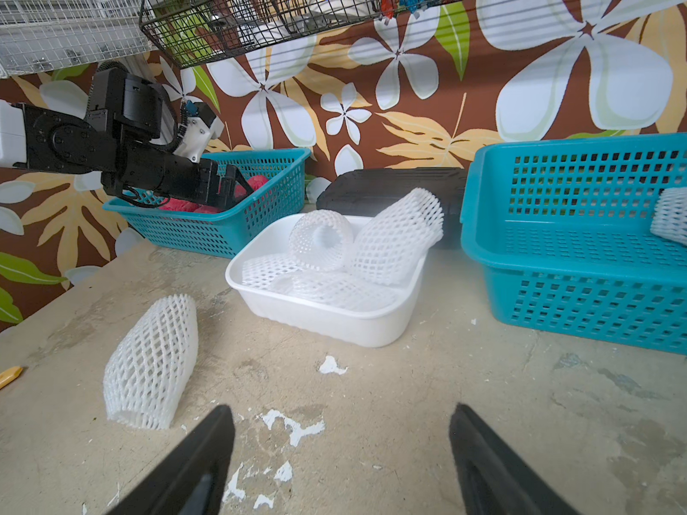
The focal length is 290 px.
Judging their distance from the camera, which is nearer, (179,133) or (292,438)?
(292,438)

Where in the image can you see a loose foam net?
[152, 357]

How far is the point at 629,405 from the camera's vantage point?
234 millimetres

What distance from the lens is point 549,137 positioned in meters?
0.423

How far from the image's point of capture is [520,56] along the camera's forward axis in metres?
0.386

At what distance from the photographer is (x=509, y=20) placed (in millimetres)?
372

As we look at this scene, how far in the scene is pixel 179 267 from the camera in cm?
52.9

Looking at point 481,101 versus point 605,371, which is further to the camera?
point 481,101

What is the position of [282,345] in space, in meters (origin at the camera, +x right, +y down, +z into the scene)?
(-0.074, 0.098, 0.345)

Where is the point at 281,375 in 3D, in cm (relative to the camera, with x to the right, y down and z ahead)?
(-6.8, 12.0, 31.4)

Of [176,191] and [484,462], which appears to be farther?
[176,191]

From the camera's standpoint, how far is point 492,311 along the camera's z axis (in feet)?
1.022

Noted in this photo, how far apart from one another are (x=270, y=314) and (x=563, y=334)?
12.48 inches

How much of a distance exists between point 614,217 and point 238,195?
547mm

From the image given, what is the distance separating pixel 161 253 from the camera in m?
0.582

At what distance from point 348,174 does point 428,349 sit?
34.2 centimetres

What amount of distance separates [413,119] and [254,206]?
295mm

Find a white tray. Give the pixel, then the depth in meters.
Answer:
(330, 321), 0.304 meters

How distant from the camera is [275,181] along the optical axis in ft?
1.538
